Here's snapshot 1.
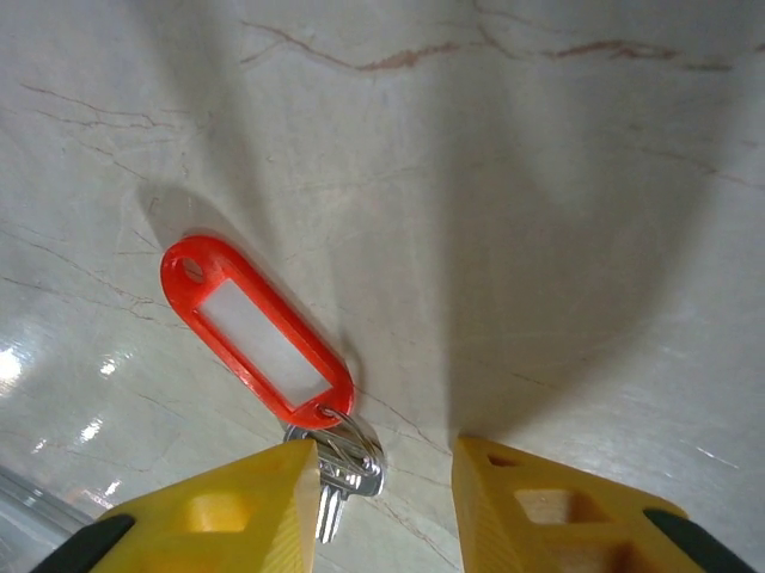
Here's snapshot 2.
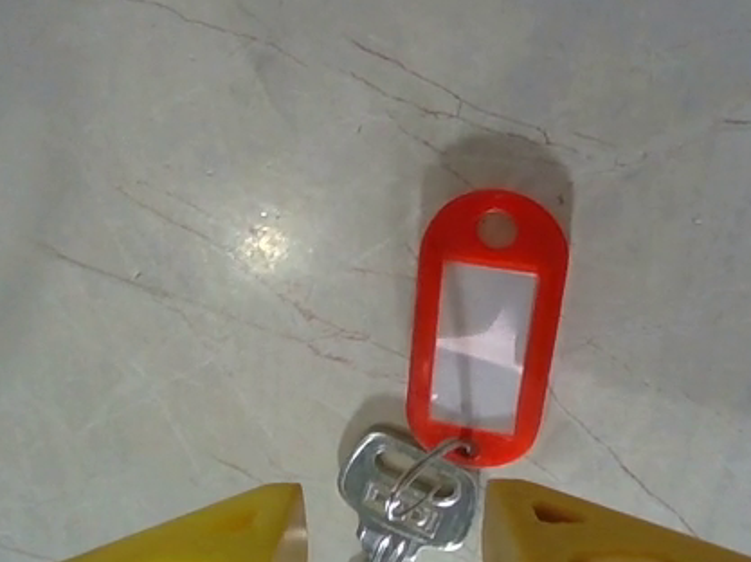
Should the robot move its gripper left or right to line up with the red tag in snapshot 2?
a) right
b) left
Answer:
a) right
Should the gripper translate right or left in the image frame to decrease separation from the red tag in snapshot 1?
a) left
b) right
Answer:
a) left
